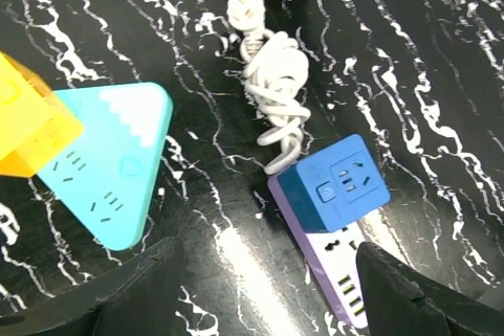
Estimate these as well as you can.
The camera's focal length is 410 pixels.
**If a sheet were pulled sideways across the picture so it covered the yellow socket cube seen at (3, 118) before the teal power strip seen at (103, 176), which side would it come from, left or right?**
Left

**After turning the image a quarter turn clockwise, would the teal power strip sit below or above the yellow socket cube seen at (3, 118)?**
Below

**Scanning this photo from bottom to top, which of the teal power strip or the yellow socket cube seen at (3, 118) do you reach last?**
The yellow socket cube

